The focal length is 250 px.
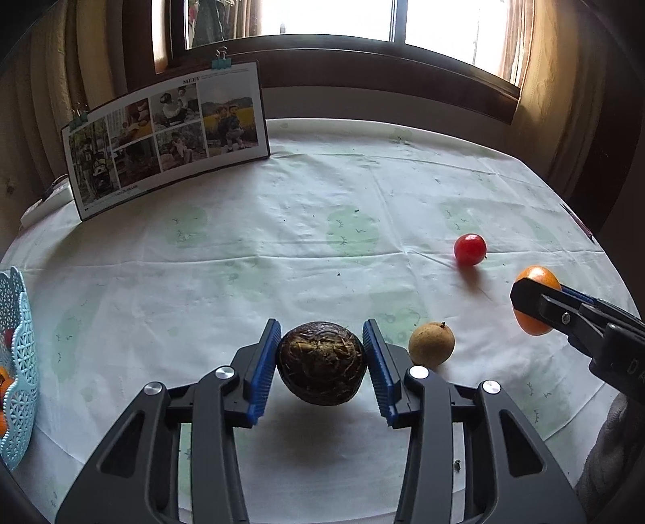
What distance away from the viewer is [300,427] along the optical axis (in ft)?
0.349

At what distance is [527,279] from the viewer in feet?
0.318

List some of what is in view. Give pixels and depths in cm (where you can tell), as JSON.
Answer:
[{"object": "light blue lattice basket", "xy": [16, 347]}, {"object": "dark brown wrinkled fruit", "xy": [321, 362], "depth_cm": 9.7}, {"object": "red cherry tomato", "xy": [470, 249], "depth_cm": 17.5}, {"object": "white power strip", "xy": [44, 200]}, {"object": "small tan round fruit", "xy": [431, 344], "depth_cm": 12.0}, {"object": "white cloth", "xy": [323, 226], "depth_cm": 21.2}]

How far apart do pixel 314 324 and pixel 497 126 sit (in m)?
0.946

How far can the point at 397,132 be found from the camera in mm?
376

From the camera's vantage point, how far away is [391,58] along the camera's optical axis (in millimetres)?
492

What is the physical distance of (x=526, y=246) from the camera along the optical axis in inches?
8.27

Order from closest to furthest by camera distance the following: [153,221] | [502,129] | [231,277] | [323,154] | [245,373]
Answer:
[245,373]
[231,277]
[153,221]
[323,154]
[502,129]

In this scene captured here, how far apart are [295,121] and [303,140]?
49mm

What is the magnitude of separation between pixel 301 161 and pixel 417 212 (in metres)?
0.159

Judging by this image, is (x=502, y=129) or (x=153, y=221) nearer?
(x=153, y=221)

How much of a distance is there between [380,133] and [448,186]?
165mm

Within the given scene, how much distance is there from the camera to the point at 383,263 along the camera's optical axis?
18.5 cm

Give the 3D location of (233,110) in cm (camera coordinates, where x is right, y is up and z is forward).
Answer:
(-11.1, 19.8, 26.2)

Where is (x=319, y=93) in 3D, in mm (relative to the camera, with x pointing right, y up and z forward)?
(0, 468, 564)

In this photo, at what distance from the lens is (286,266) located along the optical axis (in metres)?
0.180

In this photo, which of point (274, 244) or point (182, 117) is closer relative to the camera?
point (274, 244)

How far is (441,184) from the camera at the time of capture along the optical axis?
283mm
